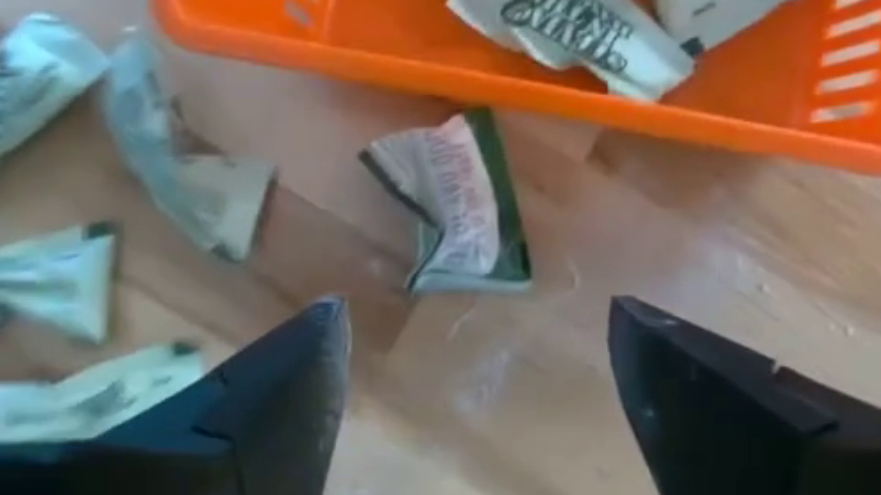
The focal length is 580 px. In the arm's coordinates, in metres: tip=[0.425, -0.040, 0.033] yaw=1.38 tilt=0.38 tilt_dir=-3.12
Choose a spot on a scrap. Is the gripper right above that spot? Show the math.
Scrap: pixel (454, 202)
Spot straight below the gripper: (482, 291)
Offset right in the image ≈ -0.007 m
Offset up in the image ≈ 0.023 m
Image right, in the arm's axes = (cos(yaw), sin(yaw)) = (cos(1.38), sin(1.38)) = (0.190, 0.982)
Image up, in the arm's axes = (-sin(yaw), cos(yaw)) = (-0.982, 0.190)
Move = offset right × image right + offset up × image up = -0.007 × (0.190, 0.982) + 0.023 × (-0.982, 0.190) = (-0.024, -0.003) m
New position = tip + move = (0.425, -0.040) + (-0.024, -0.003) = (0.401, -0.043) m
Distance to move = √((-0.024)² + (-0.003)²) = 0.024 m
Lined up (within 0.02 m)? 0.024 ≥ 0.02, so no
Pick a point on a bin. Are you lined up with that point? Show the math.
Bin: pixel (385, 18)
Spot straight below the gripper: (482, 291)
Offset right in the image ≈ -0.025 m
Offset up in the image ≈ 0.071 m
Image right, in the arm's axes = (cos(yaw), sin(yaw)) = (cos(1.38), sin(1.38)) = (0.190, 0.982)
Image up, in the arm's axes = (-sin(yaw), cos(yaw)) = (-0.982, 0.190)
Move = offset right × image right + offset up × image up = -0.025 × (0.190, 0.982) + 0.071 × (-0.982, 0.190) = (-0.074, -0.011) m
New position = tip + move = (0.425, -0.040) + (-0.074, -0.011) = (0.351, -0.051) m
Distance to move = √((-0.074)² + (-0.011)²) = 0.075 m
Lined up (within 0.02 m)? 0.075 ≥ 0.02, so no
